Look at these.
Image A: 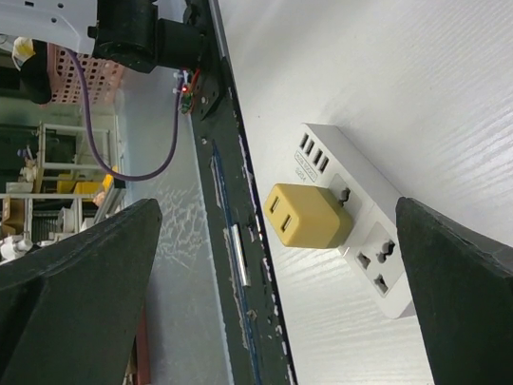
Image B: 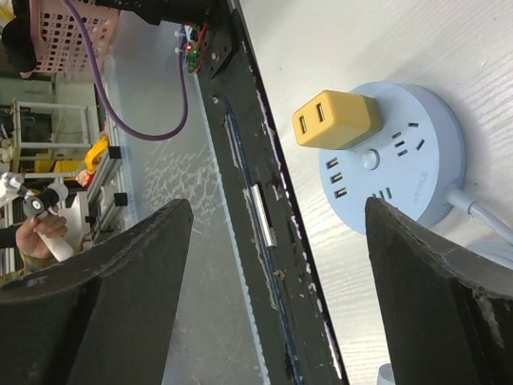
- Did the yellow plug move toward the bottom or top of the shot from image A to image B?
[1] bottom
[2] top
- 2
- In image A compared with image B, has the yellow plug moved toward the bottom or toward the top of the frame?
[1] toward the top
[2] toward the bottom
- 2
